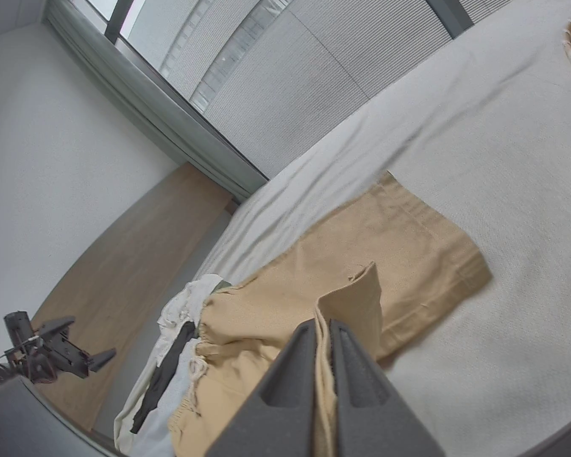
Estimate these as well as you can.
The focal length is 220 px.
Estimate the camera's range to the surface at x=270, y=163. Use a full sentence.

The z-distance from the camera to the surface at x=270, y=163 is 1419 mm.

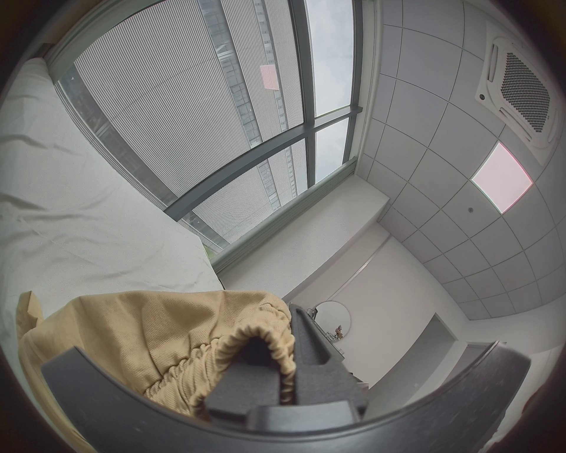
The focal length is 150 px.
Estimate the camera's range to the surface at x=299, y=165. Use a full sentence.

The z-distance from the camera to the surface at x=299, y=165 is 1838 mm.

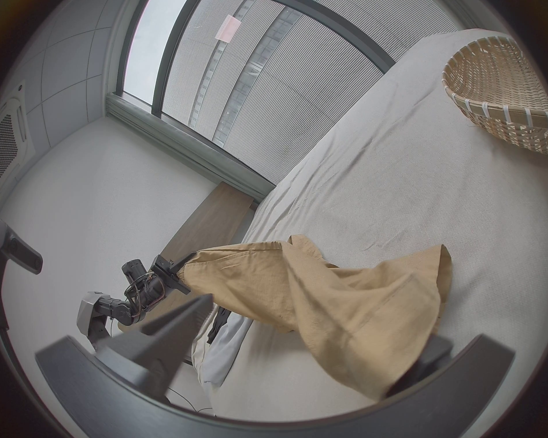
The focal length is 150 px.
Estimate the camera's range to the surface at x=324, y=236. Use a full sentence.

The z-distance from the camera to the surface at x=324, y=236 is 338 mm.

